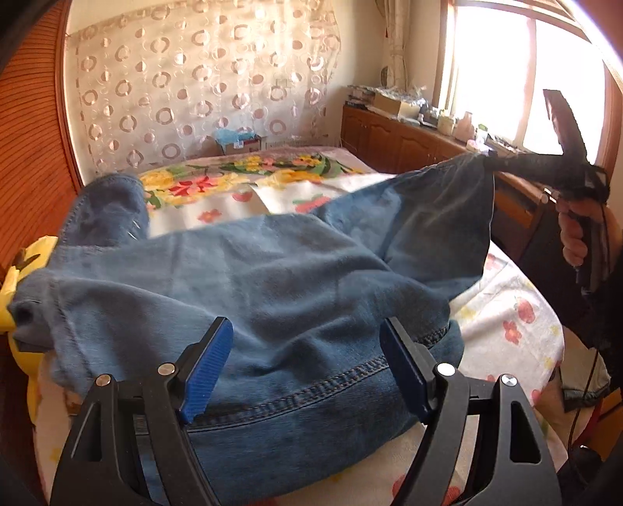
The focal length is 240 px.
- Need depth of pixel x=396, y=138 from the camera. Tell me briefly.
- The photo places pixel x=396, y=138 at a depth of 56.3 in.
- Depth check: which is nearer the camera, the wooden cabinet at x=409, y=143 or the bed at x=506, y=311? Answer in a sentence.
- Comparing the wooden cabinet at x=409, y=143 with the bed at x=506, y=311, the nearer to the camera is the bed.
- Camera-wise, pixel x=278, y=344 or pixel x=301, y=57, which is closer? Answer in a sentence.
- Between pixel x=301, y=57 and pixel x=278, y=344, the nearer to the camera turns out to be pixel x=278, y=344.
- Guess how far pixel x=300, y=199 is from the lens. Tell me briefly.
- The camera depth at pixel x=300, y=199 is 14.2 in.
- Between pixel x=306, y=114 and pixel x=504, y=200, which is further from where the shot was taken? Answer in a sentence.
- Depth comparison of pixel x=504, y=200 and pixel x=306, y=114: the farther is pixel x=306, y=114.
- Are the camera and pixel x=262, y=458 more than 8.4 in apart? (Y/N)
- N
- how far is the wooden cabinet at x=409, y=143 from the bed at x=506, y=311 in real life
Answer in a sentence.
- Measured in 3D, the distance from the bed at x=506, y=311 to the wooden cabinet at x=409, y=143 is 57.8 in.
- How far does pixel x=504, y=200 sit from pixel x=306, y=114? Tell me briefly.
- The distance from pixel x=306, y=114 to pixel x=504, y=200 is 63.0 in.
